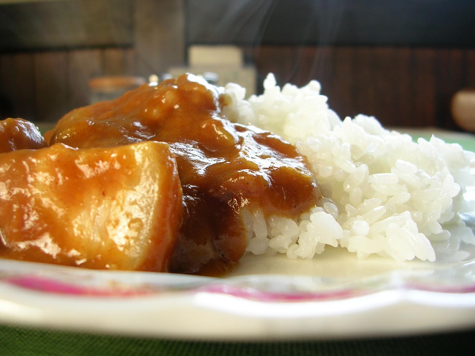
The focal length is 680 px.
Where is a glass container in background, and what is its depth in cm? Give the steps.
Position in the image: (112, 87)
Endpoints: (90, 92), (145, 79)
Apparent size = √((145 − 90)² + (92 − 79)²) = 57 px
Physical size ≈ 7.0 cm
Distance from the camera = focal length × physical size / apparent size = 680 × 7.0 / 57 = 83.5 cm
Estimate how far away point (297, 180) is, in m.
0.41
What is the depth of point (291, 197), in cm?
41.5
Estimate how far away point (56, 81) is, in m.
1.06
